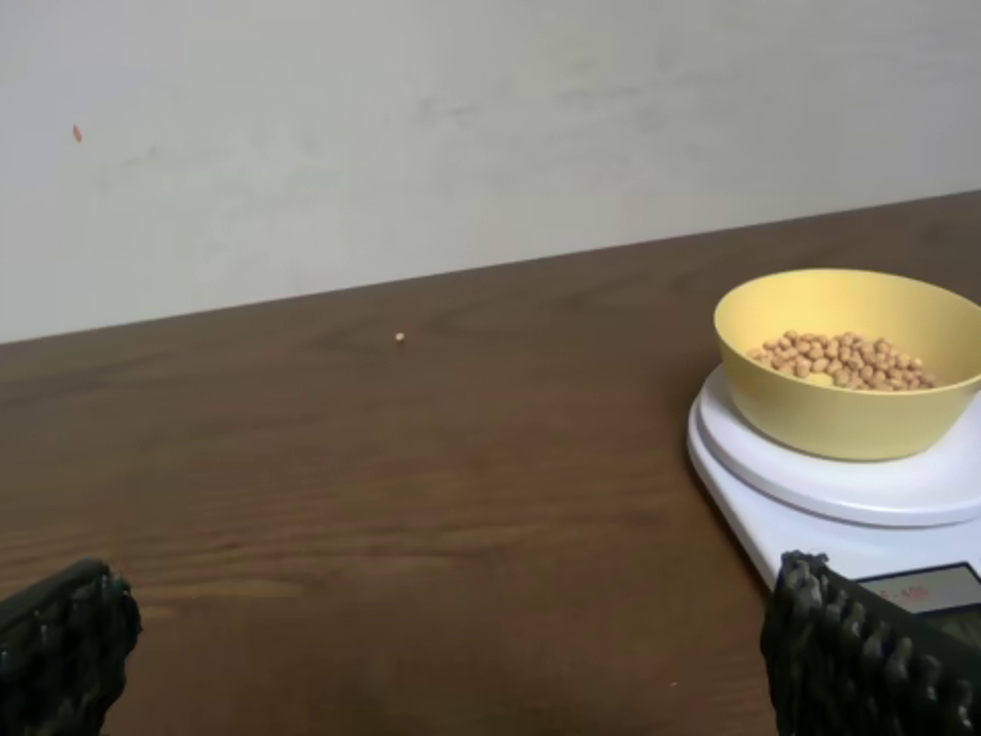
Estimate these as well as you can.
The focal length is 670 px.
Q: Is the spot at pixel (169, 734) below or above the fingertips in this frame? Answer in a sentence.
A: In the frame, the spot at pixel (169, 734) is below the fingertips.
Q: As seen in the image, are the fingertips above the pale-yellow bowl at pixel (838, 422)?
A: No.
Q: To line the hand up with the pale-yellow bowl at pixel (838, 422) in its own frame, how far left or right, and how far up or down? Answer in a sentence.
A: Aligning the claw with the pale-yellow bowl at pixel (838, 422) in the gripper's frame takes 6.3 in to the right and 2.7 in down.
